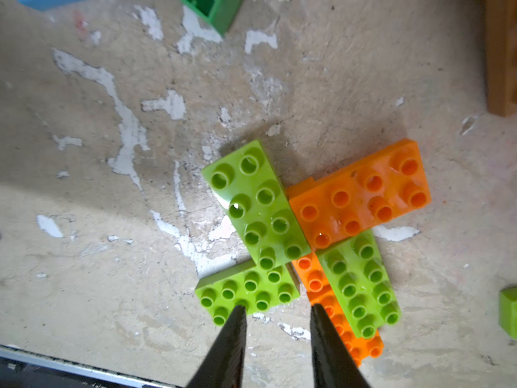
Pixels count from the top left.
If a grasp were aimed at the exact centre of this view, on which side of the gripper would the green brick @ (352, 263) be, right or left?
Right
Told to pick the object farther left in the photo, which should the robot choose: the green brick @ (352, 263) or the lime brick @ (246, 186)?
The lime brick
In pixel coordinates where y counts downward from the top row, which of the green brick @ (352, 263) or the lime brick @ (246, 186) has the smaller y value?
The lime brick
